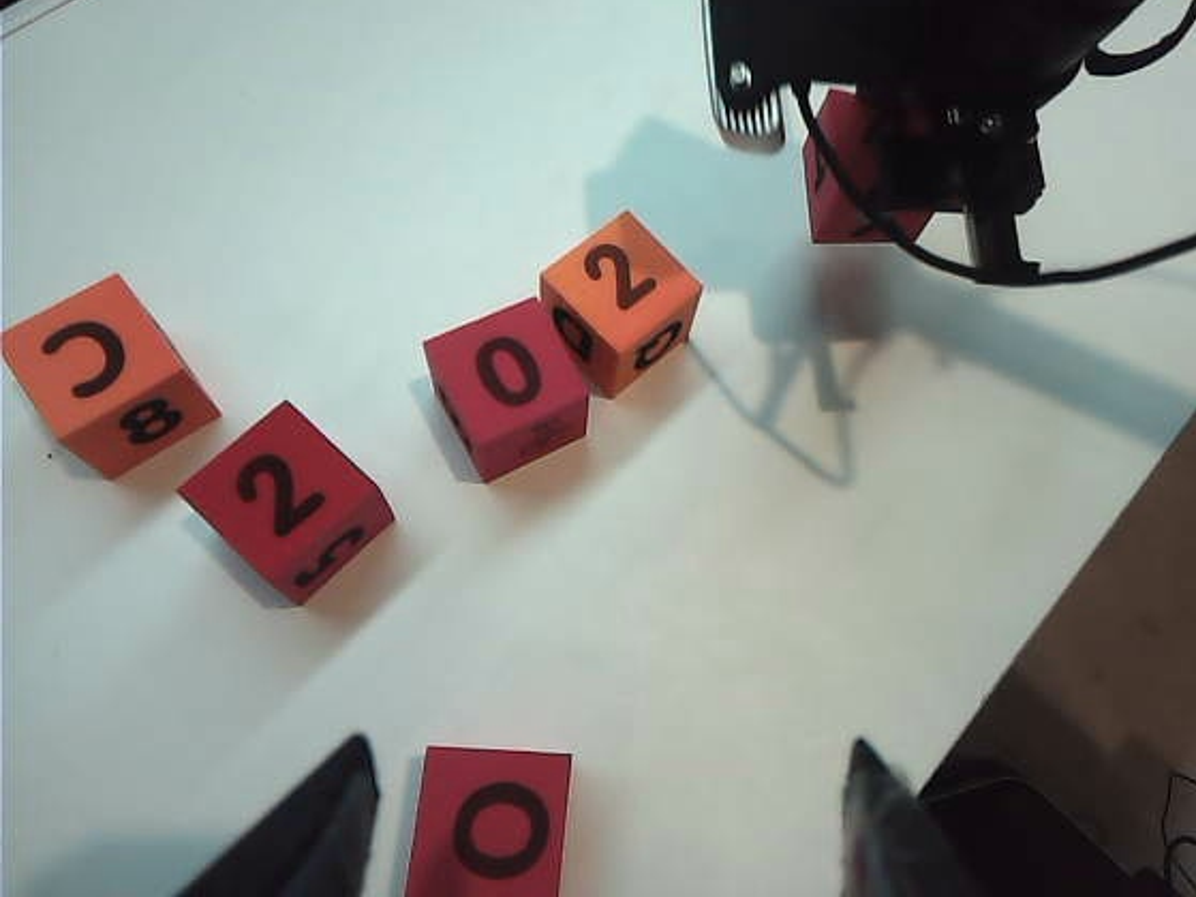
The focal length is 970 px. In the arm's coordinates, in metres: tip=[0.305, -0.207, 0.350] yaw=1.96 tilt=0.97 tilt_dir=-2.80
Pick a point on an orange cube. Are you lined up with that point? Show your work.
Orange cube: pixel (93, 360)
Spot straight below the gripper: (608, 849)
Error right in the picture ≈ -0.204 m
Error up in the picture ≈ 0.161 m
Picture right, in the arm's axes = (cos(yaw), sin(yaw)) = (cos(1.96), sin(1.96)) = (-0.379, 0.925)
Picture up, in the arm's axes = (-sin(yaw), cos(yaw)) = (-0.925, -0.379)
Move = error right × picture right + error up × picture up = -0.204 × (-0.379, 0.925) + 0.161 × (-0.925, -0.379) = (-0.072, -0.250) m
Target = tip + move = (0.305, -0.207) + (-0.072, -0.250) = (0.233, -0.457) m
Length of the move = √((-0.072)² + (-0.250)²) = 0.260 m
Lined up (within 0.02 m)? 0.260 ≥ 0.02, so no
